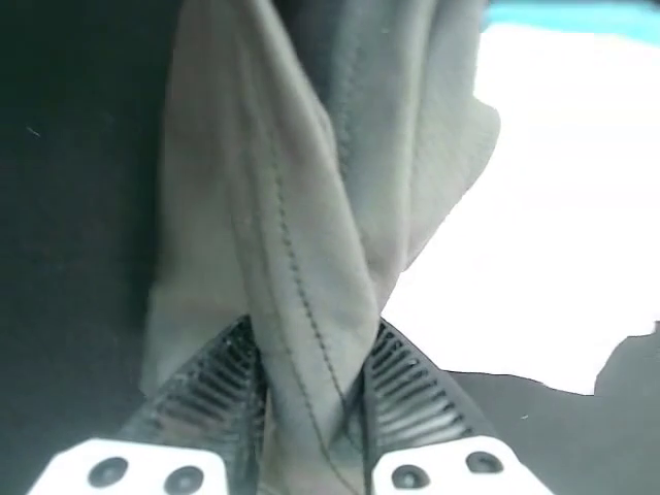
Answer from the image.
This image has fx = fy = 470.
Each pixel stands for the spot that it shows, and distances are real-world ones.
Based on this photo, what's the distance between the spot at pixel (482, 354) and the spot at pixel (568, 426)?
about 6.8cm

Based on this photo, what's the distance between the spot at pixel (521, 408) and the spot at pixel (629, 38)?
about 19.4cm

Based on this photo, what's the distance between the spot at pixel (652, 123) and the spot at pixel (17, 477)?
about 36.7cm

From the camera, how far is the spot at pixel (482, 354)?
about 24.4cm

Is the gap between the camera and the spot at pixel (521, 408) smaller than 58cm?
yes

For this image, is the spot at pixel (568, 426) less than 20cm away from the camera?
no

